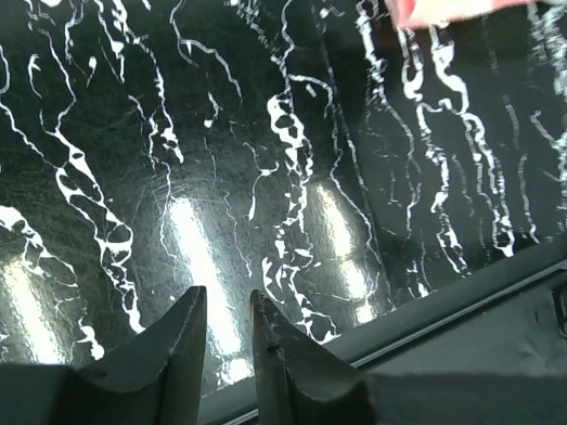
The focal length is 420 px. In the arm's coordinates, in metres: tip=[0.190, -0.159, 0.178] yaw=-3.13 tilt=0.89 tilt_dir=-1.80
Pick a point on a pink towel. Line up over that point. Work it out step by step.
Pink towel: at (419, 2)
Spot straight below the gripper: (163, 266)
Gap right in the picture: about 0.158 m
Gap up in the picture: about 0.181 m
Picture right, in the arm's axes = (cos(yaw), sin(yaw)) = (cos(-3.13), sin(-3.13)) = (-1.000, -0.012)
Picture up, in the arm's axes = (-sin(yaw), cos(yaw)) = (0.012, -1.000)
Move = gap right * picture right + gap up * picture up = 0.158 * (-1.000, -0.012) + 0.181 * (0.012, -1.000) = (-0.156, -0.183) m
Goal = tip + move = (0.190, -0.159) + (-0.156, -0.183) = (0.034, -0.342) m
Distance to move = sqrt((-0.156)^2 + (-0.183)^2) = 0.240 m
Already lined up (within 0.02 m)? 0.240 >= 0.02, so no
